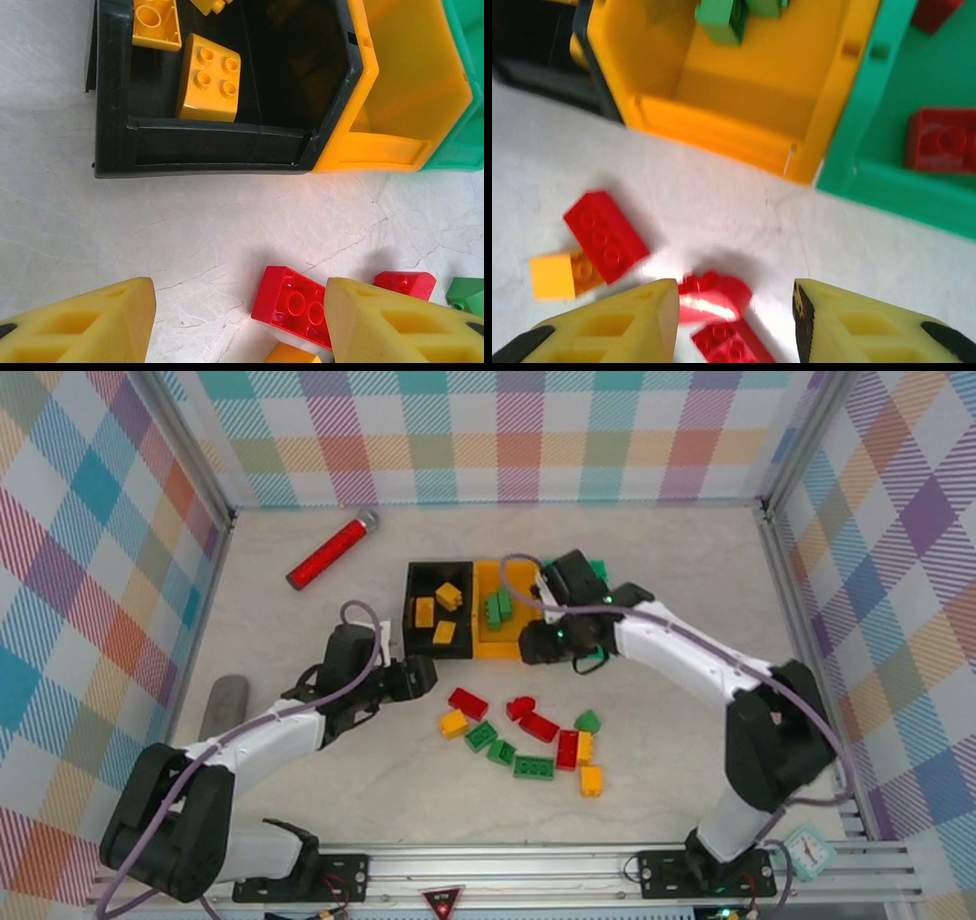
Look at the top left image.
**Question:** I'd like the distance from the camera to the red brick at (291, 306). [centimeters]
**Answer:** The depth is 16.5 centimeters.

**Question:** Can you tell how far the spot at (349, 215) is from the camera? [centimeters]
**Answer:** Its depth is about 23.5 centimeters.

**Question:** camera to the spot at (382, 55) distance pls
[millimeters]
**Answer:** Looks like 257 millimeters.

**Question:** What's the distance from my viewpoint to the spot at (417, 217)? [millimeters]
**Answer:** Somewhere near 282 millimeters.

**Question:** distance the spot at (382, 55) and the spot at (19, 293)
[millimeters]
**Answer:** Around 301 millimeters.

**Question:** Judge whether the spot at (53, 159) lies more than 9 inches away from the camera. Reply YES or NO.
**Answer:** NO

